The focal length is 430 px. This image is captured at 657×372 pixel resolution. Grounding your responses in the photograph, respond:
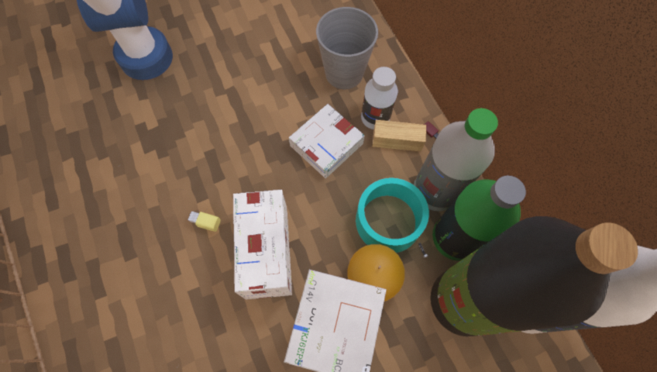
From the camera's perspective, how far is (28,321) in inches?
21.26

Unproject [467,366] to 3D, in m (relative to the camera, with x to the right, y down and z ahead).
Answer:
(0.173, 0.224, 0.529)

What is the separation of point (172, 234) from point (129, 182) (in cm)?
10.5

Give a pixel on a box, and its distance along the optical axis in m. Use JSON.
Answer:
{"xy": [261, 245], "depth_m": 0.506}

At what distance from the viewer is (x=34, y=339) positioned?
533 mm

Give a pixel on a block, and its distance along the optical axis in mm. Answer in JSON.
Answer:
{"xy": [399, 136], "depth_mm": 611}

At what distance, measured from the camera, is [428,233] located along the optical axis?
59.1cm

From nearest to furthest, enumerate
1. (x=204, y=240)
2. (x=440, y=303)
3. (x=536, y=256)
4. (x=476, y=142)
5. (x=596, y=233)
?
(x=596, y=233), (x=536, y=256), (x=476, y=142), (x=440, y=303), (x=204, y=240)

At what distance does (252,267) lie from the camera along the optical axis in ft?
1.628

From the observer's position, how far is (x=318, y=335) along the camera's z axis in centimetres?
33.7

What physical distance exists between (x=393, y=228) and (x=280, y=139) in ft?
0.703

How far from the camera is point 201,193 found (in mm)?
610

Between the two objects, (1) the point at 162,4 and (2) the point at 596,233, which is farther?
(1) the point at 162,4

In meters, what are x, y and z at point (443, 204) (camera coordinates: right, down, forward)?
(0.155, 0.025, 0.574)

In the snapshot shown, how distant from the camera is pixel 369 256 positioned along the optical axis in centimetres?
51.5

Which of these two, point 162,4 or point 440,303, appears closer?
point 440,303

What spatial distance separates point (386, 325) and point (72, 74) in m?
0.618

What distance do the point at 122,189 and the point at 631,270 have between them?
60.6 centimetres

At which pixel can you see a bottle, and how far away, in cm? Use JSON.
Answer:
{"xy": [379, 97], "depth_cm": 57.6}

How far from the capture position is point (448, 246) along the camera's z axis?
0.543 m
